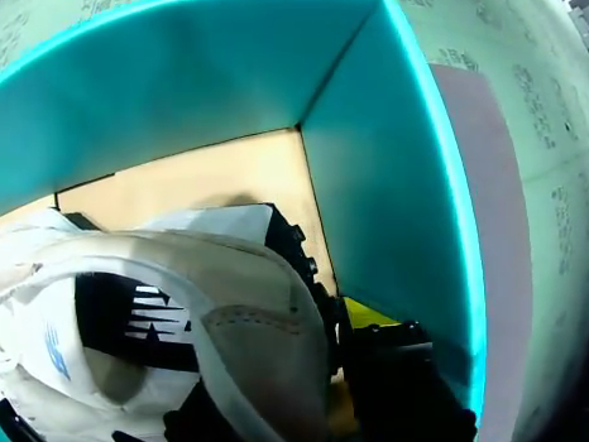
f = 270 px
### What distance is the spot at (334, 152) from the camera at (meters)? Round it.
~0.14 meters

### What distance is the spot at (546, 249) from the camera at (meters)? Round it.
~1.32 meters

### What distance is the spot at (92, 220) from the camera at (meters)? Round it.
~0.16 meters

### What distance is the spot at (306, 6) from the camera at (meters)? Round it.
~0.07 meters

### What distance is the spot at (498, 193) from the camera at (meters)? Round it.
~0.25 meters

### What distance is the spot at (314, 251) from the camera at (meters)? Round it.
~0.20 meters

